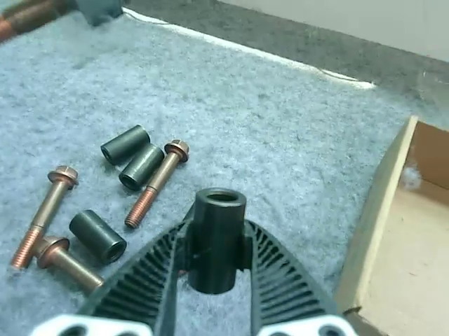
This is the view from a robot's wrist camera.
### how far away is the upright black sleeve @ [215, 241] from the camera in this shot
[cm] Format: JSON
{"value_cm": 11.1}

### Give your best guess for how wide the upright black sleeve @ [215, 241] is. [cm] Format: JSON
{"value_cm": 2.1}

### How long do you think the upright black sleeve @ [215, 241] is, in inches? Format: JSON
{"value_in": 1.5}

